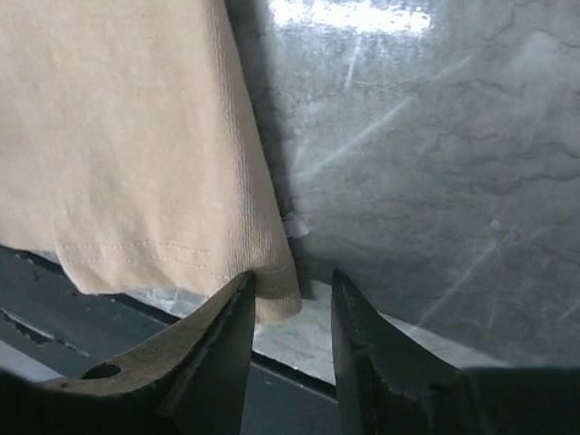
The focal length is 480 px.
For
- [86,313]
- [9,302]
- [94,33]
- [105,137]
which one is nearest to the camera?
[94,33]

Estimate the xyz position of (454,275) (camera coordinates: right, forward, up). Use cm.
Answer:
(4.3, 12.3, -1.5)

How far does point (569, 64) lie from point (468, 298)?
64 millimetres

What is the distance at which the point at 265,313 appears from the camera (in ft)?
0.527

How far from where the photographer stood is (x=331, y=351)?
6.73 inches

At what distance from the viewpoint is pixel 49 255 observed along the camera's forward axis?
25.3 centimetres

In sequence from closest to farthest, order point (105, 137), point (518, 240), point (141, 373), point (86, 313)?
point (141, 373), point (518, 240), point (105, 137), point (86, 313)

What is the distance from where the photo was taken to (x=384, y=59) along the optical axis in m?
0.102

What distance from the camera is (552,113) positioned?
90 mm

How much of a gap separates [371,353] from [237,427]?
6.0 centimetres

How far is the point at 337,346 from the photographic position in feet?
0.443

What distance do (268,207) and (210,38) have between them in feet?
0.155

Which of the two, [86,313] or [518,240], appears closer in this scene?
[518,240]

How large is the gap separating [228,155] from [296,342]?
83mm

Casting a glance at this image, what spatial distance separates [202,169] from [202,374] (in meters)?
0.074

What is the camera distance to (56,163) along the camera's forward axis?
18.2cm

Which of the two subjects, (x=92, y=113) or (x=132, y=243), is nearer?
(x=92, y=113)

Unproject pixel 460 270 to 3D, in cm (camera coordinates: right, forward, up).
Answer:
(4.4, 12.1, -1.4)

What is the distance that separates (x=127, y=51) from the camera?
0.137 metres

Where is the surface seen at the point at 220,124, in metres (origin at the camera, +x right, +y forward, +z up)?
(-0.018, 0.126, 0.024)

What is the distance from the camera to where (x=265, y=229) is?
14.1cm

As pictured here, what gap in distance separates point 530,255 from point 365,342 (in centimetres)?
4.8

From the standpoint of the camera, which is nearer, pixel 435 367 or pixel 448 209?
pixel 435 367
